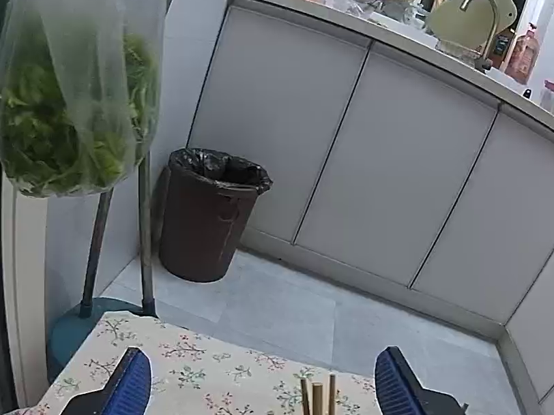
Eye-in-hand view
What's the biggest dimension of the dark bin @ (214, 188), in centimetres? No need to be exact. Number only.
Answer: 36
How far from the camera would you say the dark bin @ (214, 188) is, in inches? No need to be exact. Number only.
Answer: 39
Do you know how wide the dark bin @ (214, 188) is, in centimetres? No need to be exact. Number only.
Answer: 22
